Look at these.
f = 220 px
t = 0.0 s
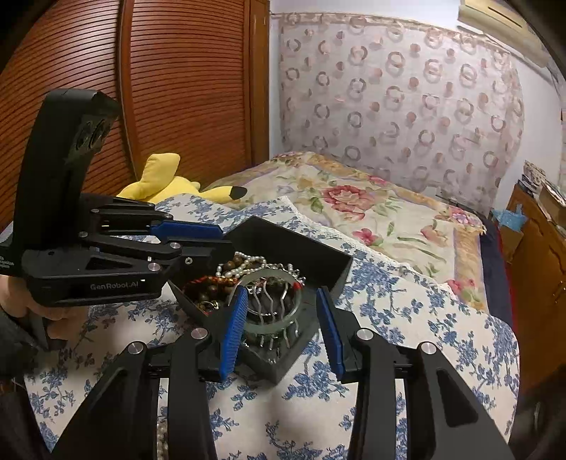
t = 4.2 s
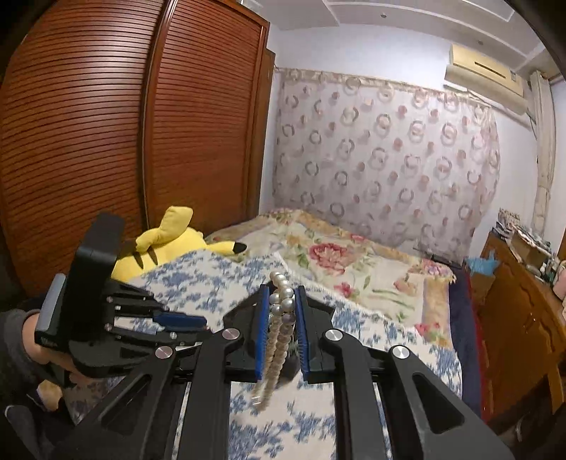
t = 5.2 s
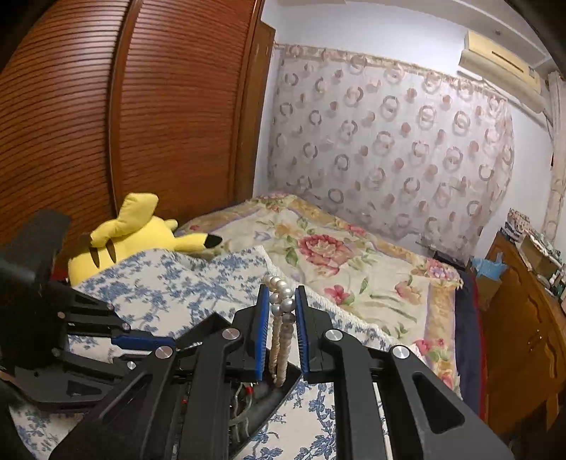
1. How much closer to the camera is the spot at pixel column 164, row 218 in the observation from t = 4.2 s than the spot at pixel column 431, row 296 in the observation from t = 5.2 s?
136 millimetres
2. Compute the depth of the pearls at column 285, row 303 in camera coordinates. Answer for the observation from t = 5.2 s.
111 millimetres
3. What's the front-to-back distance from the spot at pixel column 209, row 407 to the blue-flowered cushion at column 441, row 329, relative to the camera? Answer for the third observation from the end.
47 millimetres
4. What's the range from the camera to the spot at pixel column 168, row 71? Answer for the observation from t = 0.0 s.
608 millimetres
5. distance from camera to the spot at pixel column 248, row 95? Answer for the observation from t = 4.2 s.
1109 millimetres
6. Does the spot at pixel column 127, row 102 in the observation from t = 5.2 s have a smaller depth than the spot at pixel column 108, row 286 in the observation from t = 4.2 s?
no
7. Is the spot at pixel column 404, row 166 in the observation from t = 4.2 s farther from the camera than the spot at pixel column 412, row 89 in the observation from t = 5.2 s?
yes
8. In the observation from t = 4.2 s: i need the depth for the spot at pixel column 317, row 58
1661 millimetres
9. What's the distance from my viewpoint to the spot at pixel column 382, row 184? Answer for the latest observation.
1695 millimetres
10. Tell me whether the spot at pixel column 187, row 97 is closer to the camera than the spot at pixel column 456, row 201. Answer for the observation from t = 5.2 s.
yes
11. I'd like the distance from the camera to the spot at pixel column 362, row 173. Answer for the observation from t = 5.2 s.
1751 millimetres
